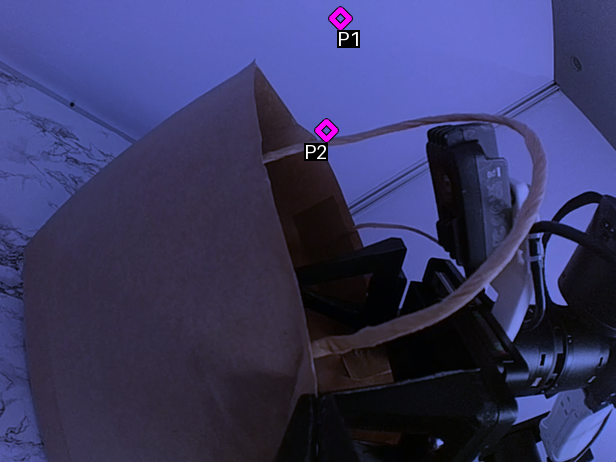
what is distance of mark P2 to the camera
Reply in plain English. Looks like 0.716 m.
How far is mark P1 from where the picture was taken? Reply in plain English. 0.496 m, roughly.
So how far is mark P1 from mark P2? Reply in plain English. They're about 0.267 m apart.
